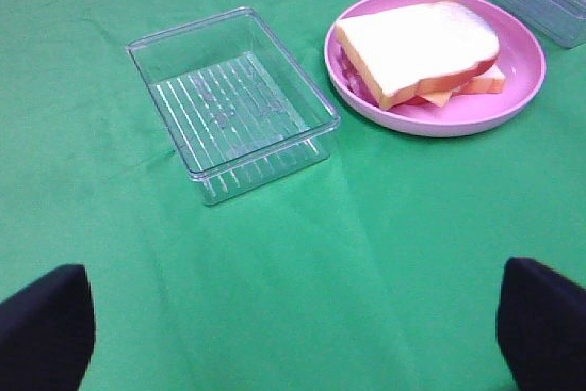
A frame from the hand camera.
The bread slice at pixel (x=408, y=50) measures 14cm across.
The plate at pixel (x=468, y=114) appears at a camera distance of 49cm.
